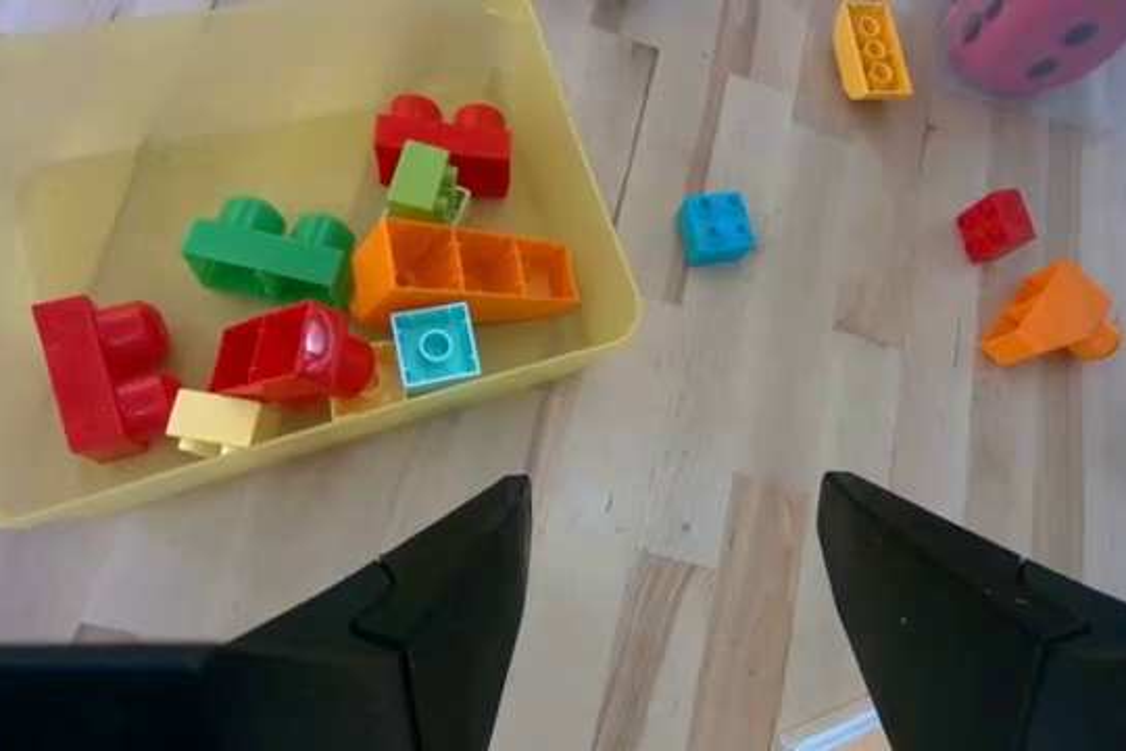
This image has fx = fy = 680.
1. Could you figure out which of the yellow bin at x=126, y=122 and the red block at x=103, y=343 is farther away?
The yellow bin, I'd say.
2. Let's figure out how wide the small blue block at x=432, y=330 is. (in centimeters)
Roughly 3.3 centimeters.
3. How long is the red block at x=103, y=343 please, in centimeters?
close to 6.3 centimeters
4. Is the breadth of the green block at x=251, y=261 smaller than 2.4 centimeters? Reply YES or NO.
NO
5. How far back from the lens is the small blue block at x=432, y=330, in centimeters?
The camera is 28.8 centimeters from the small blue block at x=432, y=330.
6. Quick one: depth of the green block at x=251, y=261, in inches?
About 11.4 inches.
